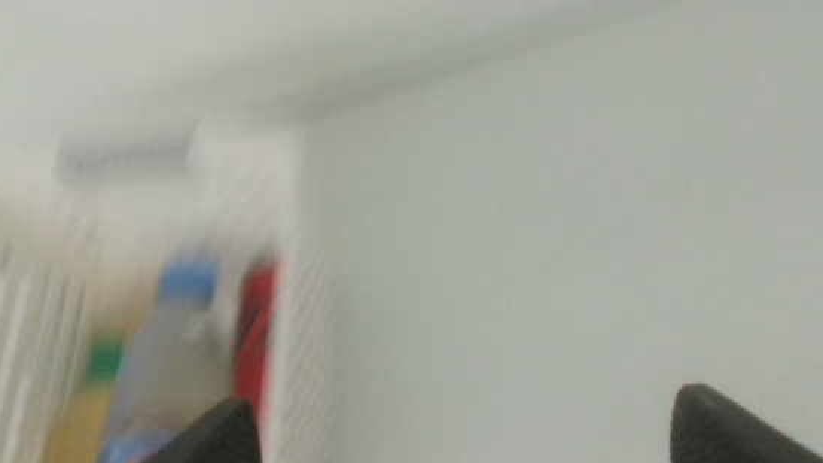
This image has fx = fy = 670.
> Please report the up or down distance, in the wrist camera image, between the gripper's pointing line and the yellow tea bottle at pixel [69, 438].
Around 169 mm down, I think.
> Going 160 mm along the direction the fingers point: short of the red can at pixel [258, 335] still? Return a boolean.
True
> How big is the sideways gap from the hand to the red can at pixel [258, 335], and which way?
Around 119 mm to the left.
> Which way should the end effector shift to line up with the yellow tea bottle at pixel [69, 438], left or right?
Left, no doubt.
> Along the approach axis only, how far from the fingertips to the yellow tea bottle at pixel [69, 438]?
The yellow tea bottle at pixel [69, 438] is 236 mm ahead.
